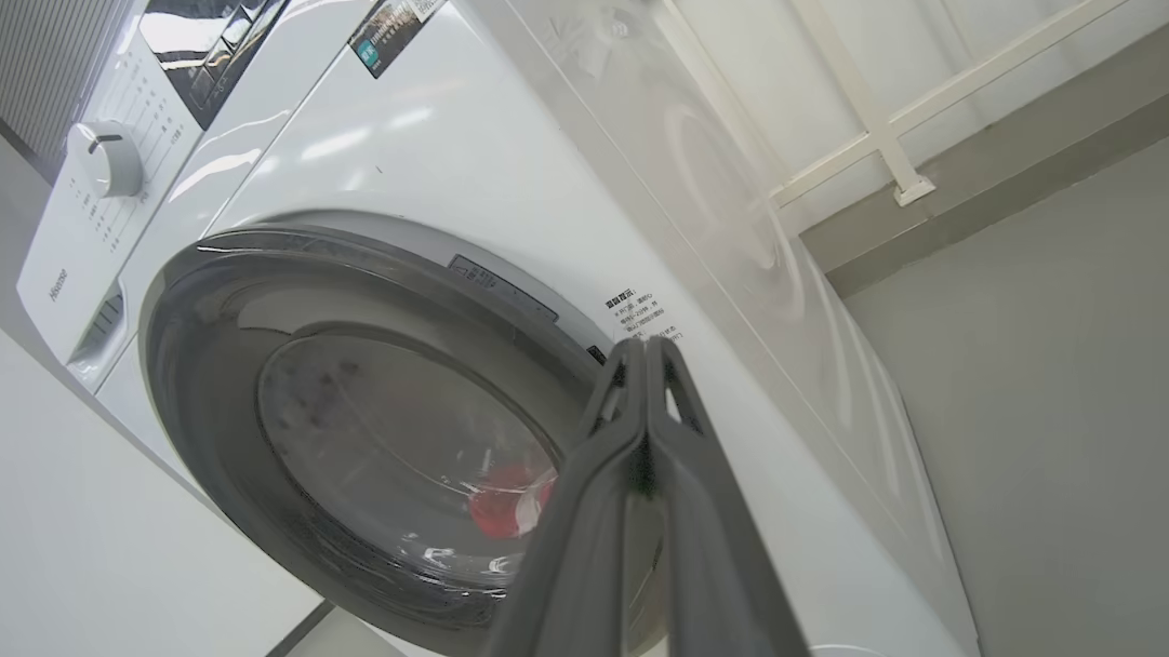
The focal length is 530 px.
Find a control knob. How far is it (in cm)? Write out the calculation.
Position in the image: (105, 159)
Endpoints: (101, 121), (108, 197)
Span in pixels = √((108 − 101)² + (197 − 121)²) = 76 px
True span ≈ 5.2 cm
Depth = focal length × true span ÷ span in pixels = 530 × 5.2 ÷ 76 = 36.3 cm
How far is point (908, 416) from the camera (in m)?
0.767
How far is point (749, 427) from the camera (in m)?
0.357
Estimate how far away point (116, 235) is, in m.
0.418
